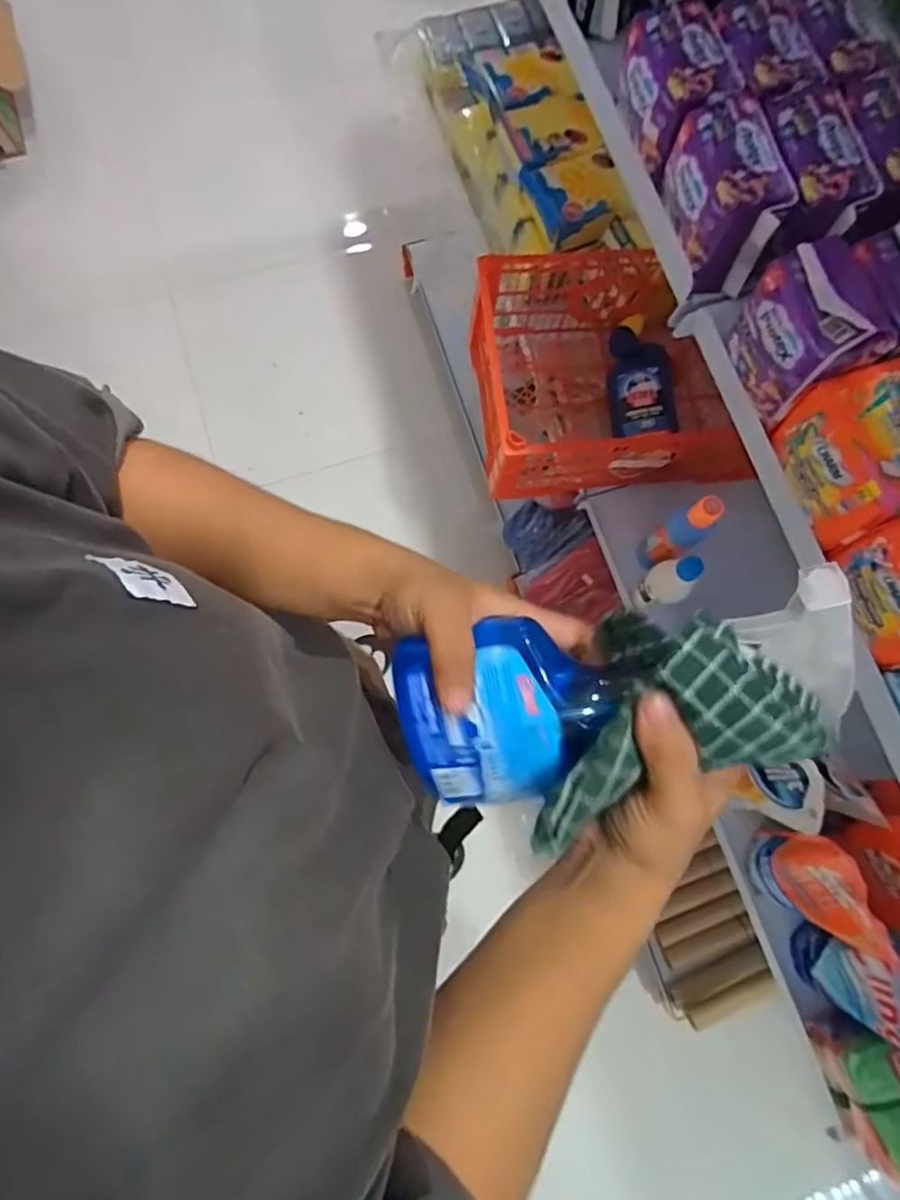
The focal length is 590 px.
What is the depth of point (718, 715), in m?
0.241
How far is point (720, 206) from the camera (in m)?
0.448
